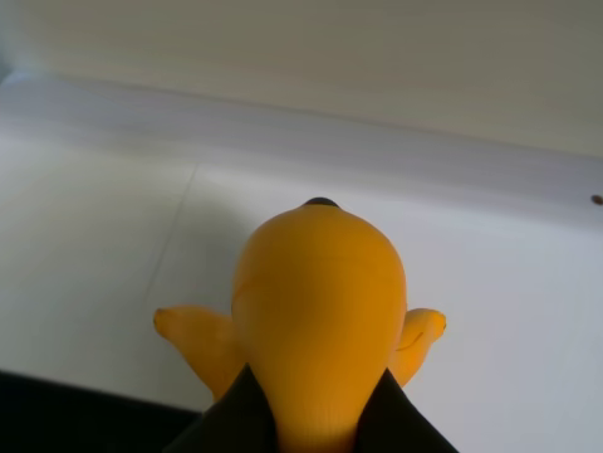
the white shelf floor at (53, 253) distance to camera	21.7 centimeters
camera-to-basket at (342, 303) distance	not in view
